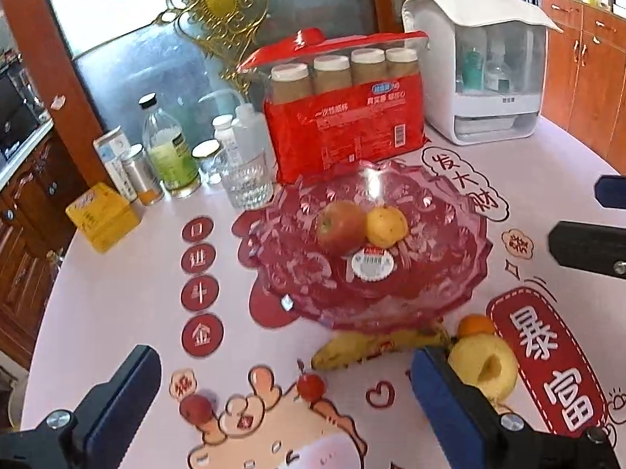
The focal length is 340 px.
[INFO] distance between the bottle at 166,145 and the orange at 475,324: 53 cm
[INFO] the apple at 340,232 grasp width: 6 cm
[INFO] farthest of the bottle at 166,145 and the apple at 340,232: the bottle
[INFO] the orange at 475,324 z-depth: 29 cm
